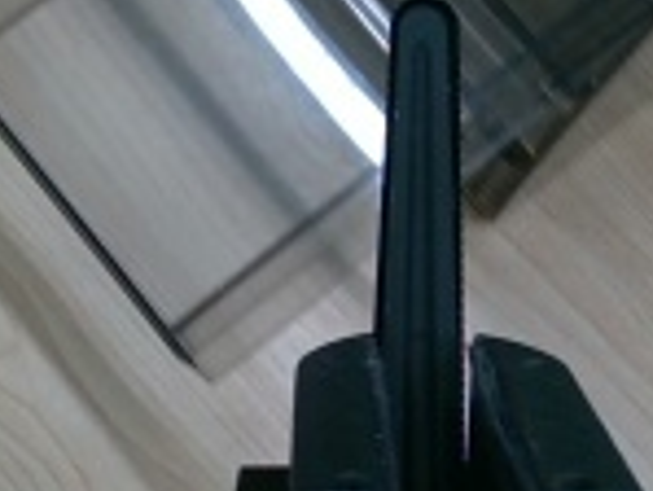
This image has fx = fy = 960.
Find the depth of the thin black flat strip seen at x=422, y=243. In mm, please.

96 millimeters.

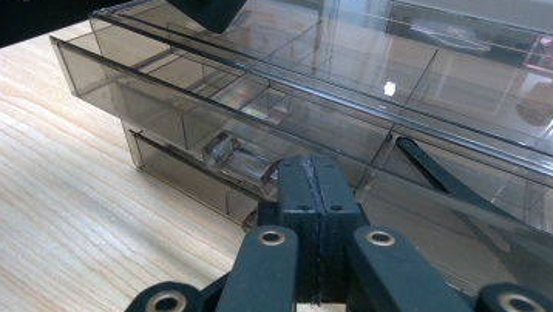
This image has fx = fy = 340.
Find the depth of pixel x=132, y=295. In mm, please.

167 millimeters.

